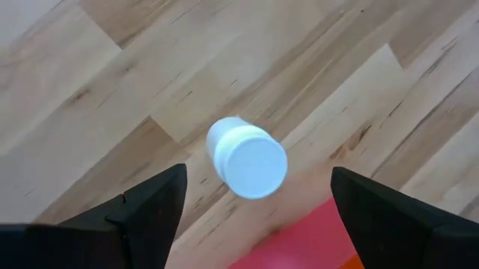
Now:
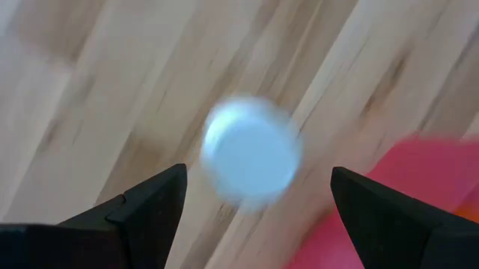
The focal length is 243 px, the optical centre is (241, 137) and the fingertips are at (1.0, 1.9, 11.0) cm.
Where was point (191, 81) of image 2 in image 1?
[211, 93]
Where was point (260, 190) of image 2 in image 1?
[248, 192]
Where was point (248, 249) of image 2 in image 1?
[209, 241]
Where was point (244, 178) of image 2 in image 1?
[245, 179]
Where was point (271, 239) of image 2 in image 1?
[230, 237]
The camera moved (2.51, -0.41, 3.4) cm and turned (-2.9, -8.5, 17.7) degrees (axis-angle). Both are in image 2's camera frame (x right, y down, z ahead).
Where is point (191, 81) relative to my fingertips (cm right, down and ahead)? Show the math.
Same point in image 1: (211, 93)
Lens distortion: small
With the camera's turn undone = (211, 93) rotated by (2.9, 8.5, -17.7) degrees = (233, 87)
Disparity in x = 233 - 191 = 42 px
Pixels from centre = 233 - 241 = -8 px
Depth = (focal length · move right - pixels from centre · move ahead) / disparity = (243 · 2.51 - (-8) · 3.4) / 42 = (609.93 - (-27.2)) / 42 = 637.13 / 42 = 15.2 cm
Right of the camera = (x - centre x) · depth / focal length = (191 - 241) · 15.2 / 243 = -3.1 cm
Down from the camera = (y - centre y) · depth / focal length = (81 - 137) · 15.2 / 243 = -3.5 cm
From the fingertips = (right, down, depth) - fingertips = (-3.1, -3.5, 15.2) - (1.0, 1.9, 11.0) = (-4.1, -5.4, 4.2) cm
Would the fingertips close on that exact spot? no
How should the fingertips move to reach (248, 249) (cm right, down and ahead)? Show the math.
Same point in image 1: (209, 241)
Lens distortion: small
With the camera's turn undone = (209, 241) rotated by (2.9, 8.5, -17.7) degrees = (276, 226)
Disparity in x = 276 - 248 = 28 px
Pixels from centre = 276 - 241 = 35 px
Depth = (focal length · move right - pixels from centre · move ahead) / disparity = (243 · 2.51 - 35 · 3.4) / 28 = (609.93 - 119) / 28 = 490.93 / 28 = 17.5 cm
Right of the camera ≈ 0.6 cm
Down from the camera ≈ 8.2 cm
From the fingertips = (right, down, depth) - fingertips = (0.6, 8.2, 17.5) - (1.0, 1.9, 11.0) = (-0.4, 6.3, 6.5) cm
Would the fingertips close on that exact spot? no
